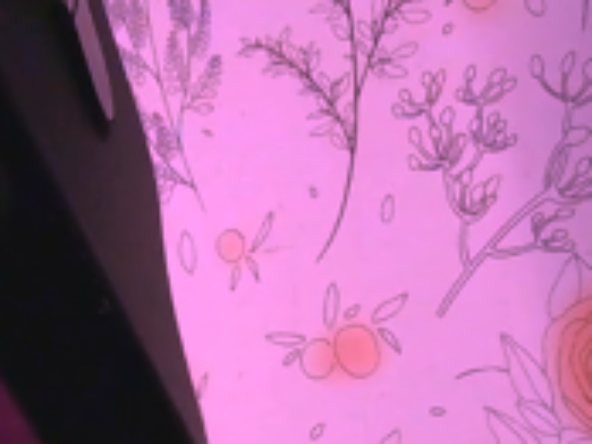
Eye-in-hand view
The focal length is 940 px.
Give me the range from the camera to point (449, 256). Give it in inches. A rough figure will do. 9 inches.
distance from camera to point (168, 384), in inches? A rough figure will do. 3 inches.
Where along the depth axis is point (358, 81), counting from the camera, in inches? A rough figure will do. 9 inches.
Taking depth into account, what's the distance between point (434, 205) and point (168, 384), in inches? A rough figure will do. 6 inches.
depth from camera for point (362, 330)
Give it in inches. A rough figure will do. 9 inches.
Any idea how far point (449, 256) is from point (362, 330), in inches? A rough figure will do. 1 inch.
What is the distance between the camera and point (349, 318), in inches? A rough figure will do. 9 inches.
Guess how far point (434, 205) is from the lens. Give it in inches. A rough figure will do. 9 inches.
